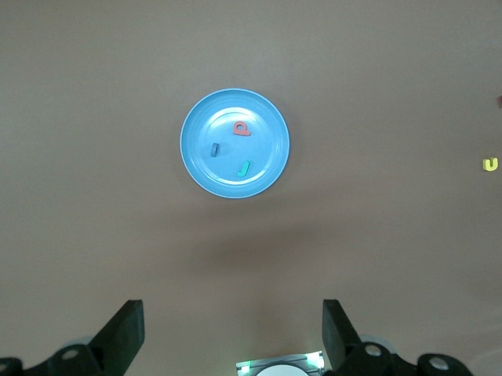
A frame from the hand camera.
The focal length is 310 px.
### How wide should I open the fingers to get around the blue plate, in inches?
7.8 inches

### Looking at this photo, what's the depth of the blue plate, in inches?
22.4 inches

